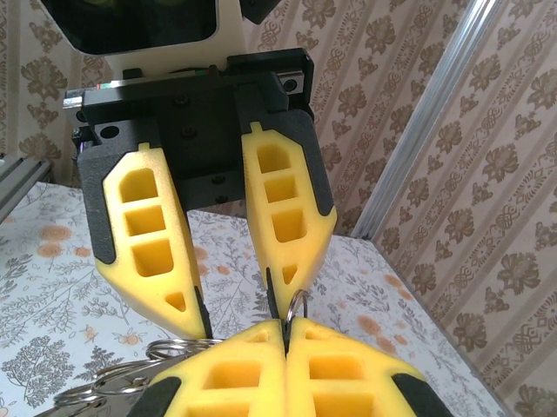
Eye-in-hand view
Question: I need to know: is point [84, 127] nearer the camera than point [234, 326] is?
Answer: Yes

Question: I need to know: is point [175, 215] nearer the camera than point [227, 91] is?
Answer: Yes

Question: I need to know: is point [107, 29] nearer the camera than point [232, 87] is?
Answer: Yes

Question: Give me the range from the camera to point [458, 403]. Measure in meters.
Answer: 0.464

Question: distance from point [227, 91] to point [458, 403], in meters?
Answer: 0.531

